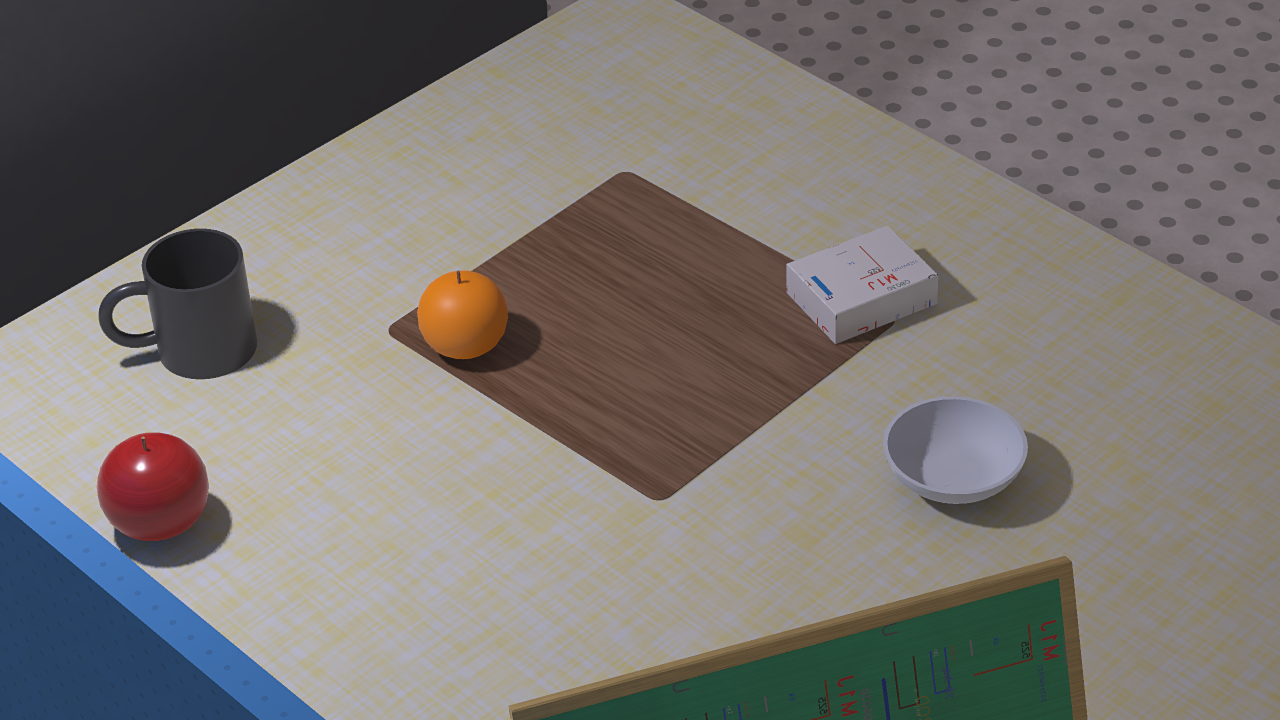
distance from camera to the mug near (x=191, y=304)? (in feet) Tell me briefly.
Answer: The depth at the mug near (x=191, y=304) is 6.4 feet.
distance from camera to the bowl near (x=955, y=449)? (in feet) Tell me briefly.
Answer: The depth at the bowl near (x=955, y=449) is 6.3 feet.
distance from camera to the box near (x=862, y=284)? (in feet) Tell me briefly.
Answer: The depth at the box near (x=862, y=284) is 6.6 feet.
